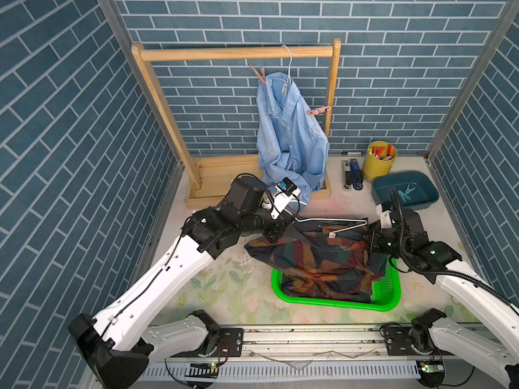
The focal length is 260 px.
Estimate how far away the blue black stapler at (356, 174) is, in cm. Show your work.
Physical span: about 14.4 cm
Edges: (354, 158), (359, 190)
Apparent span = sqrt((359 - 354)^2 + (190 - 158)^2) = 32 px
Distance = focal length * physical span / apparent span = 260 * 14.4 / 32 = 117.0 cm
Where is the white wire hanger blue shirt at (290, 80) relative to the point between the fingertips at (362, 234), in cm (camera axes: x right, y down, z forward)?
-22.4, -46.4, -4.1
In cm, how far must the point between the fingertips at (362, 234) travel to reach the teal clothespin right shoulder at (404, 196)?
36.7
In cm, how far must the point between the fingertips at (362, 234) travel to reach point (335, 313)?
25.4
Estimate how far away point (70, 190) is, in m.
0.662
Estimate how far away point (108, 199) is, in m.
0.793
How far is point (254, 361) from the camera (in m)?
0.726
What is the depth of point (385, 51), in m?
0.901
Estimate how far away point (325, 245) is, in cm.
76.5
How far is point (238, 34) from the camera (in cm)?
85.8
